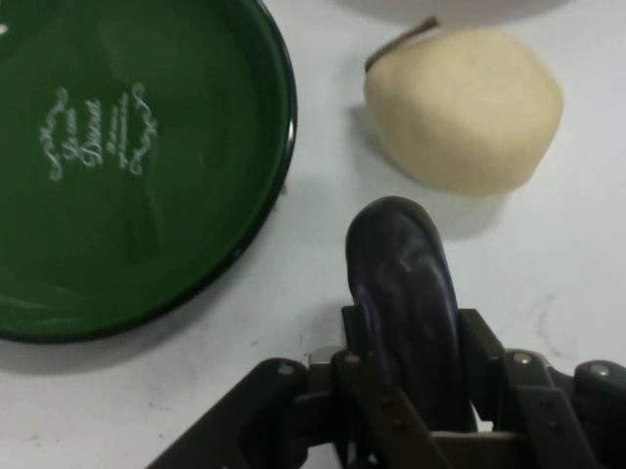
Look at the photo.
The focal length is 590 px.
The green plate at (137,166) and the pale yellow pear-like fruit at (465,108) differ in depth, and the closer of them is the pale yellow pear-like fruit.
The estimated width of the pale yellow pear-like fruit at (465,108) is 8.7 centimeters.
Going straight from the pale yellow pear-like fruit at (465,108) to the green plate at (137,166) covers 16.5 centimeters.
